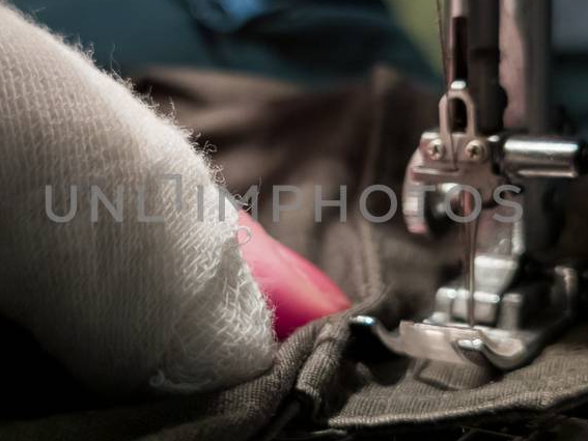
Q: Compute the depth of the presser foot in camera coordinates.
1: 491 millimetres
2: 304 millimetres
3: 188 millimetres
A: 3
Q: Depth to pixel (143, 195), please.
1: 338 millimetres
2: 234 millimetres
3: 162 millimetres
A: 3
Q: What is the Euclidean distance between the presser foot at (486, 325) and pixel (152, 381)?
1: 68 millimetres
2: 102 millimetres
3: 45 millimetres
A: 3
